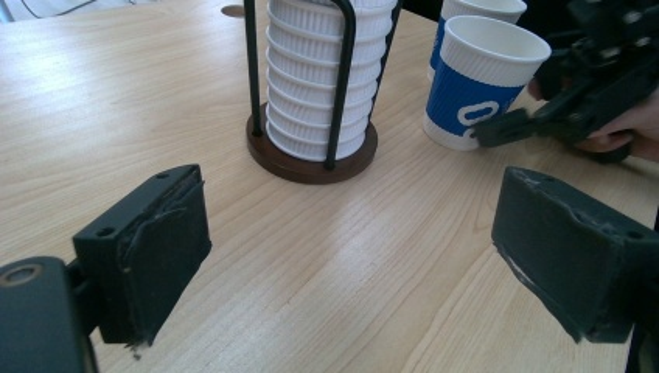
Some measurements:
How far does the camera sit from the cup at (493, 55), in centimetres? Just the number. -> 24.2
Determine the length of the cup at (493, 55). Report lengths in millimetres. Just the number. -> 110
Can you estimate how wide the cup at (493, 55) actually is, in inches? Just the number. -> 2.6
